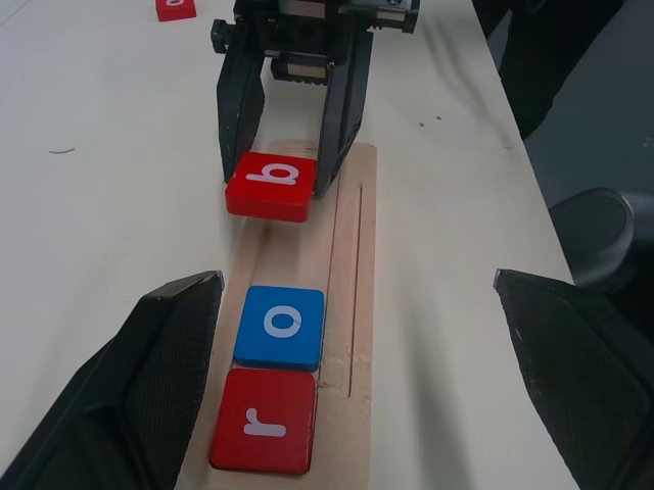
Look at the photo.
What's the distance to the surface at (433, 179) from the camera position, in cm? About 20.9 centimetres from the camera.
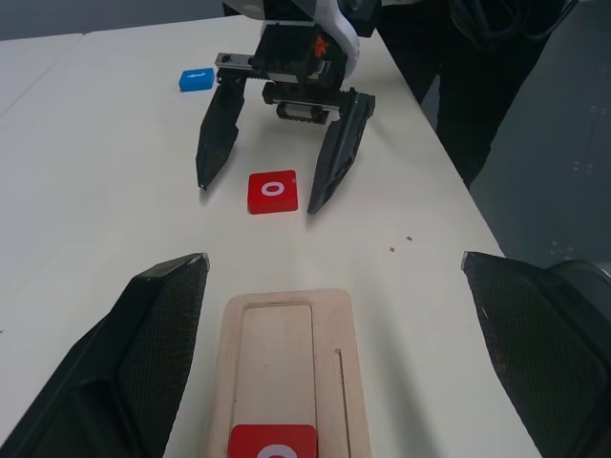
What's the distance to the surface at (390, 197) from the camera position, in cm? About 23.5 centimetres from the camera.
